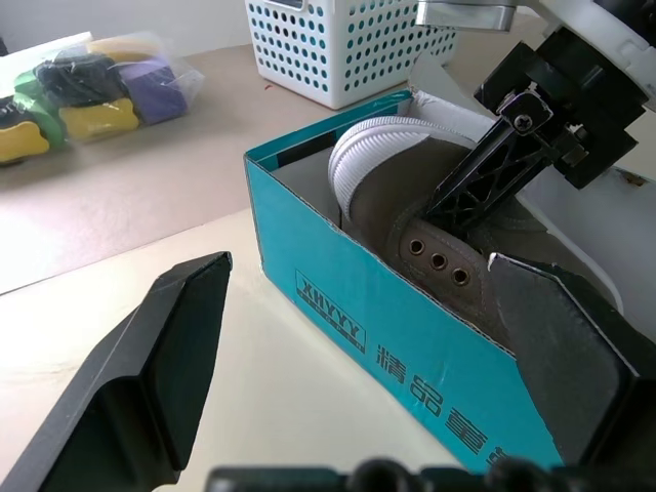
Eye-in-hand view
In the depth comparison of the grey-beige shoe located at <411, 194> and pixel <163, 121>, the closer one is the grey-beige shoe located at <411, 194>.
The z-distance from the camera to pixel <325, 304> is nineteen centimetres.
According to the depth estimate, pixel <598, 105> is thirteen centimetres from the camera.
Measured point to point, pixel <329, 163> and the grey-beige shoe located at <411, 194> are four centimetres apart.
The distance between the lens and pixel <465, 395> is fourteen centimetres.
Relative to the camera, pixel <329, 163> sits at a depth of twenty centimetres.
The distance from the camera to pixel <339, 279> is seventeen centimetres.
